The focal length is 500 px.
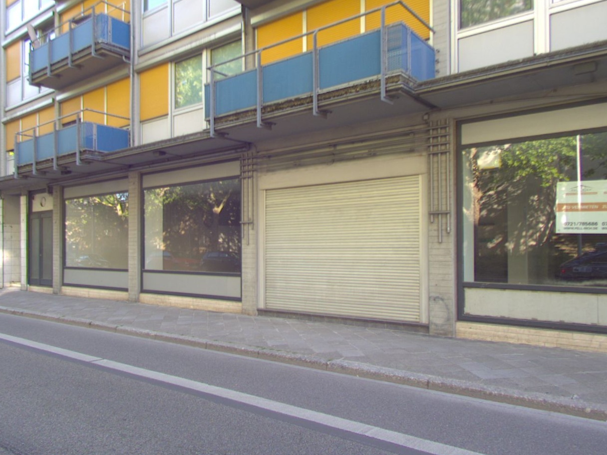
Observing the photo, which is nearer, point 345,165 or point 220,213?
point 345,165

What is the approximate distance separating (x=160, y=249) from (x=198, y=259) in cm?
676

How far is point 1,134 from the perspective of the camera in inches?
679

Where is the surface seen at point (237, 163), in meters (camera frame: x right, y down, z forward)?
(-1.45, -1.37, 10.88)

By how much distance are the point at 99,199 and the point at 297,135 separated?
7.95 metres

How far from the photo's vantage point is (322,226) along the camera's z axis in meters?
9.64

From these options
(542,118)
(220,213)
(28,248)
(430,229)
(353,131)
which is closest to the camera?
(542,118)

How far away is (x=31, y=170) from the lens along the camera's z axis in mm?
13160

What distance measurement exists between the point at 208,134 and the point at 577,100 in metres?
6.19

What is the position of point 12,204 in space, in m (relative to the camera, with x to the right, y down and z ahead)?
(-10.86, -0.85, 17.37)

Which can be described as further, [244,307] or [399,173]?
[244,307]

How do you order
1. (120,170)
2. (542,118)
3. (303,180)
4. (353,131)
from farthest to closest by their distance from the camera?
(120,170)
(303,180)
(353,131)
(542,118)

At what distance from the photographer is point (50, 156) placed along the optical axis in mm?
12626

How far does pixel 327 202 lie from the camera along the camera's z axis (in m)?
9.60

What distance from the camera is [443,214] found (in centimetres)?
828

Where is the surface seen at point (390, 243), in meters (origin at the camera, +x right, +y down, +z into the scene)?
(1.46, 0.28, 8.88)

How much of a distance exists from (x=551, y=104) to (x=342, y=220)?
362cm

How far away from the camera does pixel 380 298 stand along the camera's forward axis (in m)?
8.95

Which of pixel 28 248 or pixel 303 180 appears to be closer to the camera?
pixel 303 180

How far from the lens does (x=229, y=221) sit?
21.6m

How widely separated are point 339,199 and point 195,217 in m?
11.5

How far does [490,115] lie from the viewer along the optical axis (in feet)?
26.4

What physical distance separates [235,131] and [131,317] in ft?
14.8
